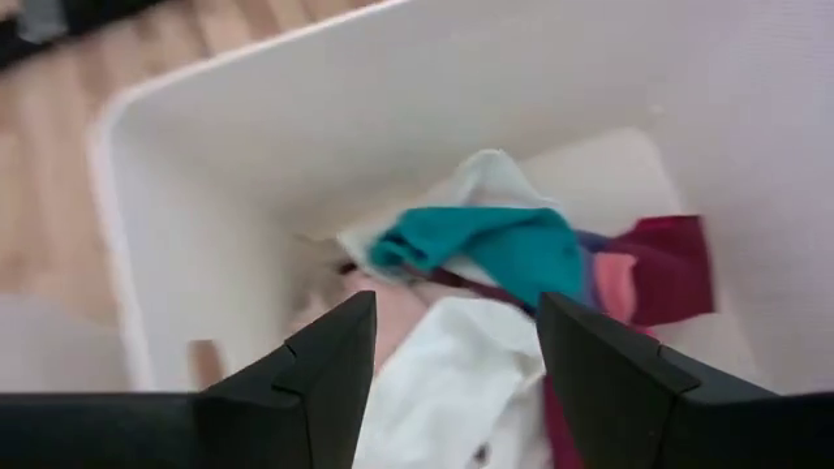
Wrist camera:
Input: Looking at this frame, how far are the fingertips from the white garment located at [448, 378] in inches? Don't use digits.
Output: Five inches.
